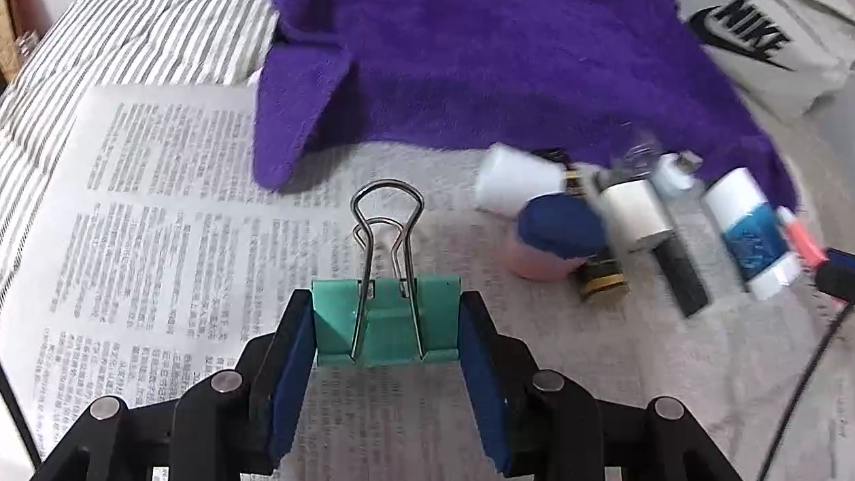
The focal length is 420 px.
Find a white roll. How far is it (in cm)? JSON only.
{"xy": [511, 179], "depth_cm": 15.9}
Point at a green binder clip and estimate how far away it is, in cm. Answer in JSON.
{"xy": [371, 323], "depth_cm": 11.0}
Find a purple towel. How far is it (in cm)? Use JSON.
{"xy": [413, 35], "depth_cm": 23.9}
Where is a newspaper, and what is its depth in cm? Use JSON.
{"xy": [156, 256], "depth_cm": 14.3}
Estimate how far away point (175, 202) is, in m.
0.158
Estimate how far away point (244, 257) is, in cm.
15.0
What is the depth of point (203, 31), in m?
0.229
